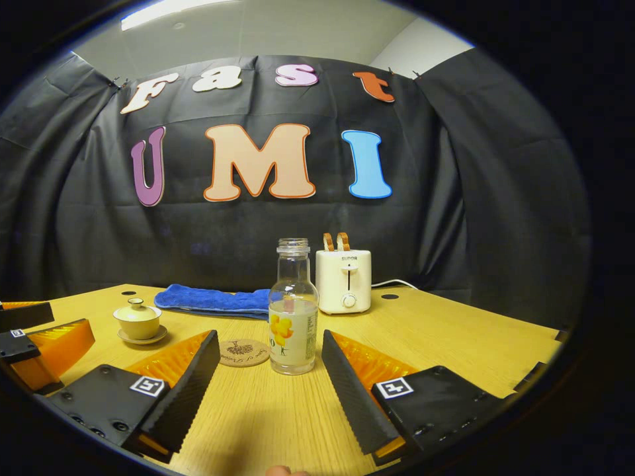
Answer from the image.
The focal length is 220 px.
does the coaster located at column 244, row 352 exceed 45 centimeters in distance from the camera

no

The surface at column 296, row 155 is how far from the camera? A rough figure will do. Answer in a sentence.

It's about 66 centimeters away.

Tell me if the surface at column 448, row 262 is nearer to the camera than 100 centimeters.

yes

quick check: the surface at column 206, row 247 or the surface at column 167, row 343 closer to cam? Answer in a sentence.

The surface at column 167, row 343 is the nearer one.

